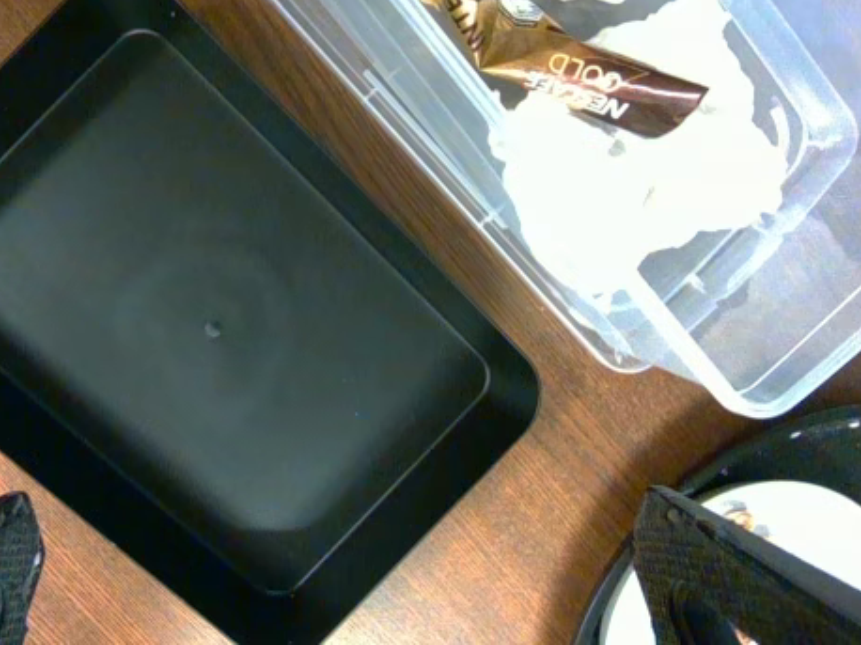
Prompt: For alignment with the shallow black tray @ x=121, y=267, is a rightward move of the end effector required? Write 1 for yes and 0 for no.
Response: 0

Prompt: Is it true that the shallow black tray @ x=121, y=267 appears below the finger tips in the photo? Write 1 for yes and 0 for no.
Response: 0

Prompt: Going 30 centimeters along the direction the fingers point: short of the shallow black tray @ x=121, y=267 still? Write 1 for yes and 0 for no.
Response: 0

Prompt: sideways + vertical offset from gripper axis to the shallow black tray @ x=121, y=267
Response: left by 10.5 centimeters / down by 3.9 centimeters

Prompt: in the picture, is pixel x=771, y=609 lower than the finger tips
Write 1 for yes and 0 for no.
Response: 1

